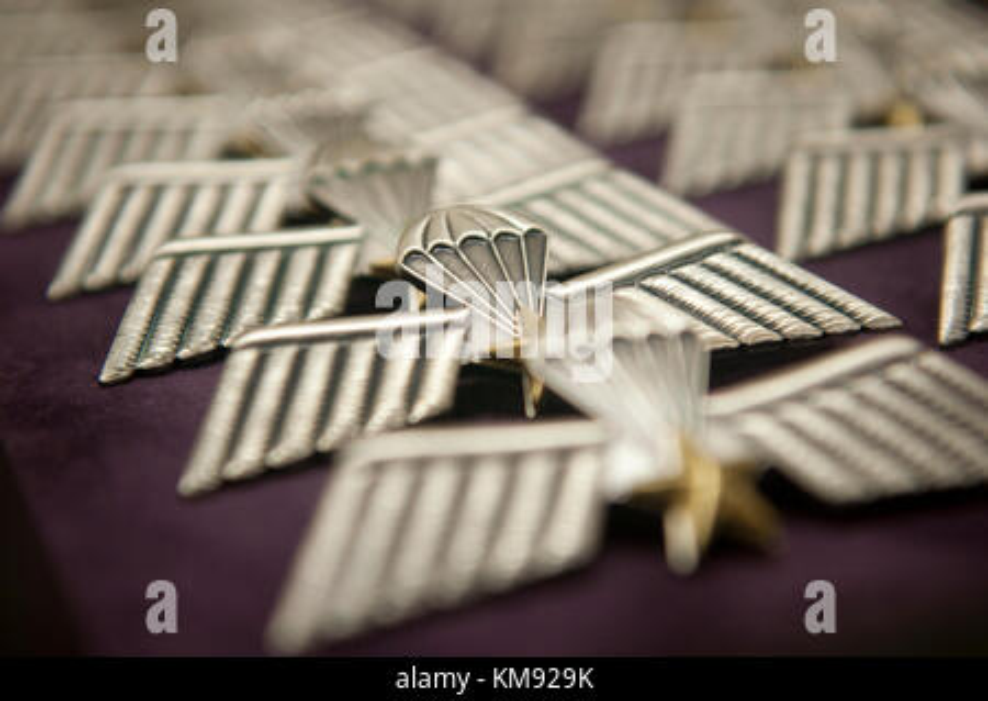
From the metal badge at column 510, row 499 to the silver jump wings badge at column 229, row 293 it is 5 centimeters.
The z-distance from the camera to the silver jump wings badge at column 229, row 293 is 17 centimeters.
The metal badge at column 510, row 499 appears at a camera distance of 15 centimeters.
